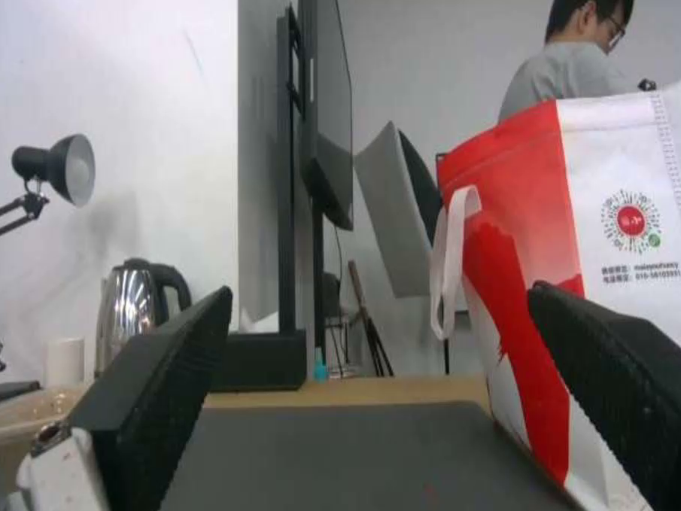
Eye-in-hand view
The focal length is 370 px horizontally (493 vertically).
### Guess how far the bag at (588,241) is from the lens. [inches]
13.3 inches from the camera.

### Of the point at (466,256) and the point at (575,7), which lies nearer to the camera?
The point at (466,256) is in front.

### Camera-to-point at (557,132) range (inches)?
About 13.9 inches from the camera.

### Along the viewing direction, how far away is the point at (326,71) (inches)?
Roughly 43.4 inches.

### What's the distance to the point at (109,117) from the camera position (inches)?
40.4 inches from the camera.

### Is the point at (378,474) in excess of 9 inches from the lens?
Yes

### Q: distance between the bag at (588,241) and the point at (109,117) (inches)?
Straight line: 45.3 inches.

